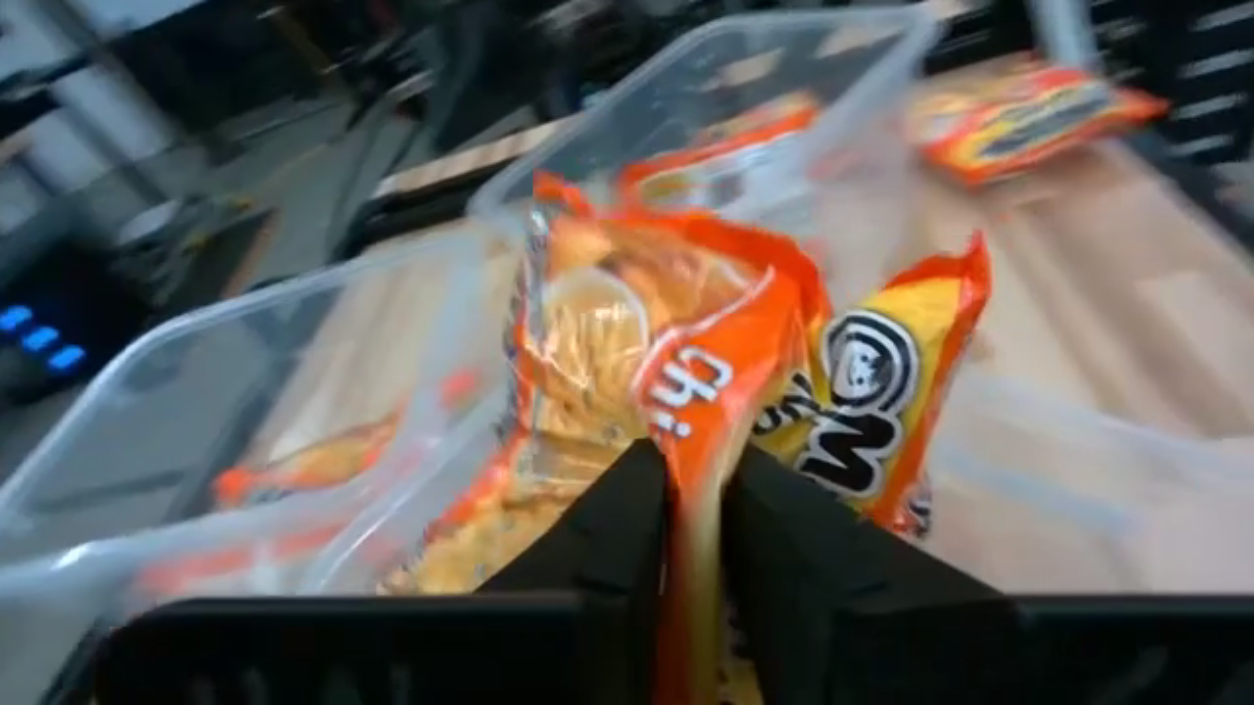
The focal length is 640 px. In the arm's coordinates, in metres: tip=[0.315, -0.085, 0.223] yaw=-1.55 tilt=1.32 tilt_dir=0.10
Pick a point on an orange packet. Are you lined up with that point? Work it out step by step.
Orange packet: at (657, 335)
Spot straight below the gripper: (691, 469)
Offset right in the image ≈ 0.000 m
Offset up in the image ≈ 0.009 m
Image right, in the arm's axes = (cos(yaw), sin(yaw)) = (cos(-1.55), sin(-1.55)) = (0.021, -1.000)
Image up, in the arm's axes = (-sin(yaw), cos(yaw)) = (1.000, 0.021)
Move = offset right × image right + offset up × image up = 0.000 × (0.021, -1.000) + 0.009 × (1.000, 0.021) = (0.009, 0.000) m
Goal = tip + move = (0.315, -0.085) + (0.009, 0.000) = (0.324, -0.085) m
Length of the move = √(0.009² + 0.000²) = 0.009 m
Lined up (within 0.02 m)? 0.009 < 0.02, so yes
